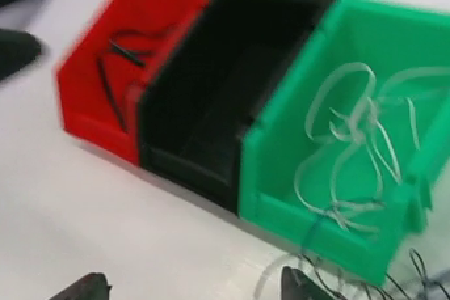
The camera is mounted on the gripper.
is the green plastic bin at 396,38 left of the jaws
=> no
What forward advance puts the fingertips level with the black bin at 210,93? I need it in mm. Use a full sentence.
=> The along-axis distance from the fingertips to the black bin at 210,93 works out to 322 millimeters.
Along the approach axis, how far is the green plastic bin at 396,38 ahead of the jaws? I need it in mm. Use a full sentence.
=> The forward offset of the green plastic bin at 396,38 from the gripper's fingertips along the gripper's pointing direction is 259 millimeters.
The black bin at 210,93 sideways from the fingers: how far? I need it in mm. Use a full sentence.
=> For the fingers to line up with the black bin at 210,93, the hand should shift 7 millimeters right.
